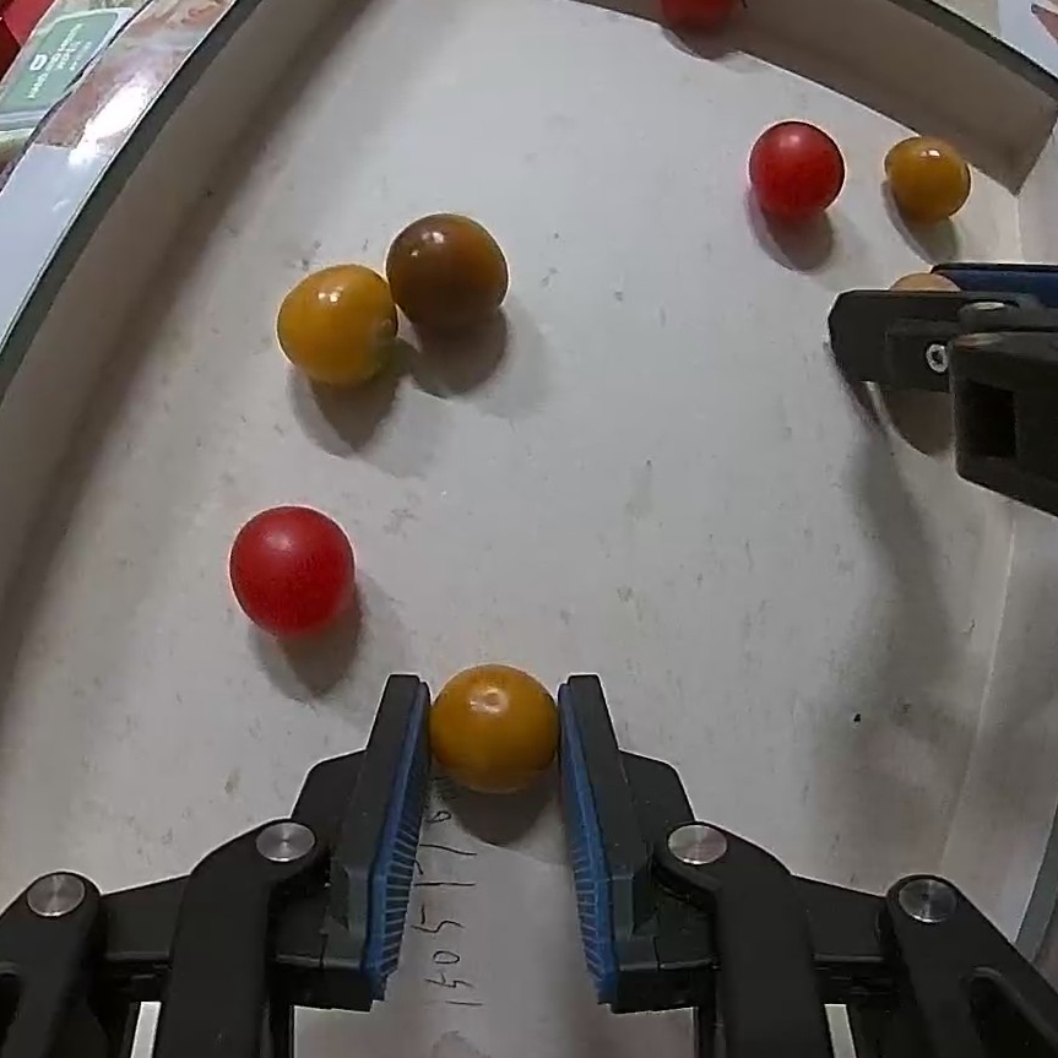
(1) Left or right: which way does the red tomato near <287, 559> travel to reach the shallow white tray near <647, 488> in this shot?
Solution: right
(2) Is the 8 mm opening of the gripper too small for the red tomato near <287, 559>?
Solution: yes
